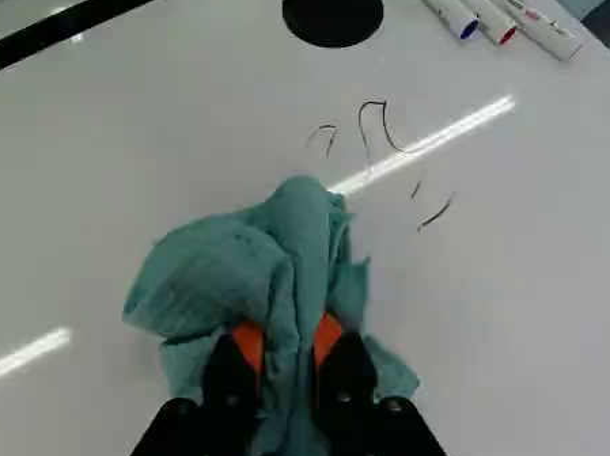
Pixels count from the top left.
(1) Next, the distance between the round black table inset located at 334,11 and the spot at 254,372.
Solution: 32.6 cm
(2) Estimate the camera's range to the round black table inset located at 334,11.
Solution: 31.8 cm
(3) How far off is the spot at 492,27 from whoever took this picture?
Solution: 30.4 cm
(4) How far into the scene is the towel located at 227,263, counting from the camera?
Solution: 12.2 cm
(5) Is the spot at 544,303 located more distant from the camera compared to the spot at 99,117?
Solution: No
